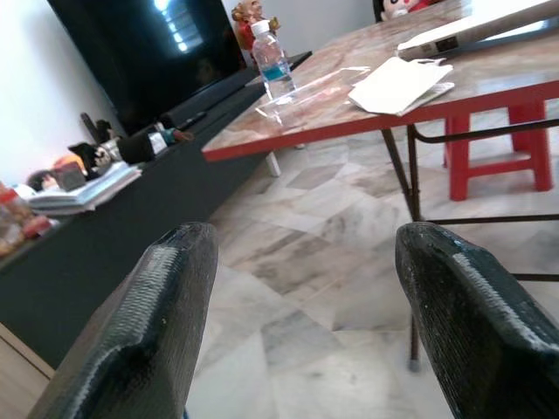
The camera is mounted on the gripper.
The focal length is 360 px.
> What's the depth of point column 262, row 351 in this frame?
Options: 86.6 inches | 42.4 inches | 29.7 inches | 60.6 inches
42.4 inches
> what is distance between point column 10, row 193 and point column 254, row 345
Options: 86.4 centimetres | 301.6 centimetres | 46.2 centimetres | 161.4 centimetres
86.4 centimetres
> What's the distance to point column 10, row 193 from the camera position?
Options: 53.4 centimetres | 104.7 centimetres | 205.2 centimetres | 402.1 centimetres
104.7 centimetres
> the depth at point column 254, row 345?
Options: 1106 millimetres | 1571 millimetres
1106 millimetres
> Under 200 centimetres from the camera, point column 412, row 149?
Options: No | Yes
Yes
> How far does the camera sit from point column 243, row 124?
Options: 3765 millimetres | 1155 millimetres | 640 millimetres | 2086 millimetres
640 millimetres
